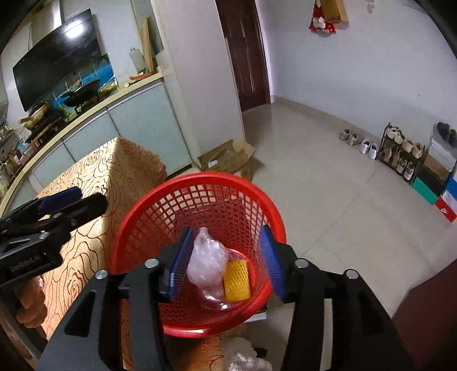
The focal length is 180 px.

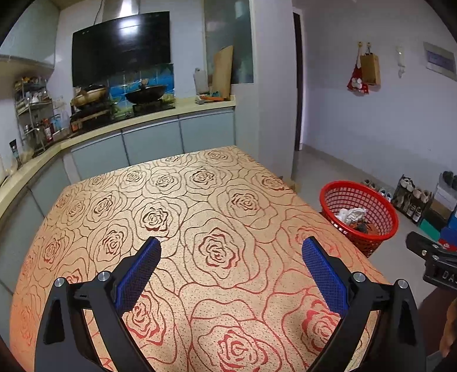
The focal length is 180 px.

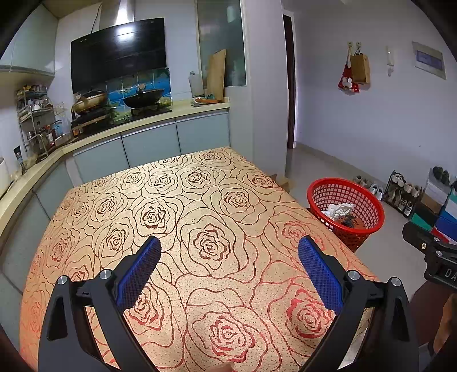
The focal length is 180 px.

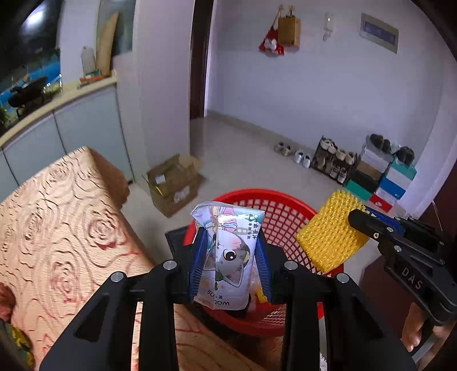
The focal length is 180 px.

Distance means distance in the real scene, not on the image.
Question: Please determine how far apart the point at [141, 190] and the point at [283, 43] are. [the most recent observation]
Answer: ~177.3 cm

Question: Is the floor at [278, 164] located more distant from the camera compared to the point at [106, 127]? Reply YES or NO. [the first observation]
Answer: YES

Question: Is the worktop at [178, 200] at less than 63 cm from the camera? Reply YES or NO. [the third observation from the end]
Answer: YES

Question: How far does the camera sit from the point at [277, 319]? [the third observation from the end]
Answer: ~15.5 cm

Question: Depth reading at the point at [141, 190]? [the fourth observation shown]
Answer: ~116.1 cm

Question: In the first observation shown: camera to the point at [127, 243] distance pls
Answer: ~19.8 cm

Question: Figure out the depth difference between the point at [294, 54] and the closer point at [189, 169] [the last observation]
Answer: ~23.5 cm

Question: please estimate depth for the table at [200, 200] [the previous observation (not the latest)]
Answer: ~37.0 cm

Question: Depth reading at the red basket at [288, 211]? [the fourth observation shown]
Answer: ~27.0 cm

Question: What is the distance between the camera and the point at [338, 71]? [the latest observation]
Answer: ~108.4 cm

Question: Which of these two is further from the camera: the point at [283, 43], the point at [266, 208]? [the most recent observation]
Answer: The point at [283, 43]

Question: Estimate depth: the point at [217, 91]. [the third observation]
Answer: ~111.7 cm

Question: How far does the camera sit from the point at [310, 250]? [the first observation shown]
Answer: ~77.4 cm

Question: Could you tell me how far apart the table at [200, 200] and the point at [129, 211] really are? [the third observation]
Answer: ~16.6 cm

